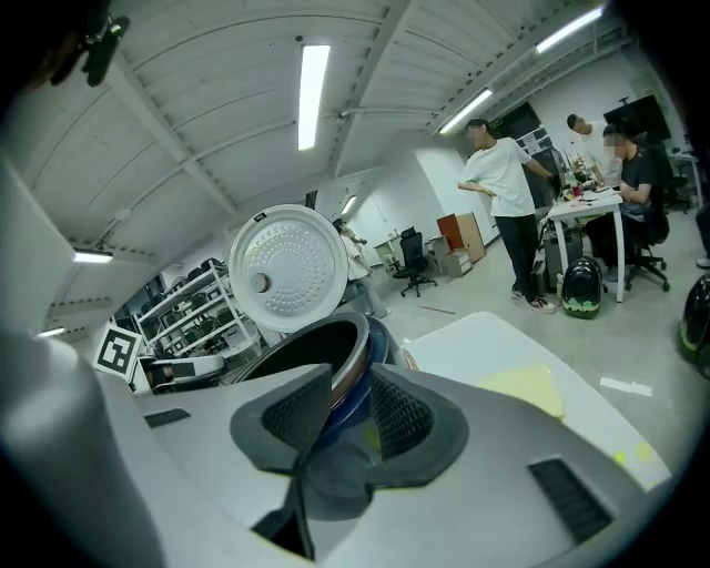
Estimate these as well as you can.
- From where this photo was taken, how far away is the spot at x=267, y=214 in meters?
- Approx. 0.3 m
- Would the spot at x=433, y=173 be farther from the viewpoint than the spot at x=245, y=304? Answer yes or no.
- Yes
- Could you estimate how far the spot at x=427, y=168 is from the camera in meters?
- Approx. 2.6 m
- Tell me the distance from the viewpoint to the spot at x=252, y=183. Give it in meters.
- Approx. 2.3 m
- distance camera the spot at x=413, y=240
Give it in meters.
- Approx. 2.8 m
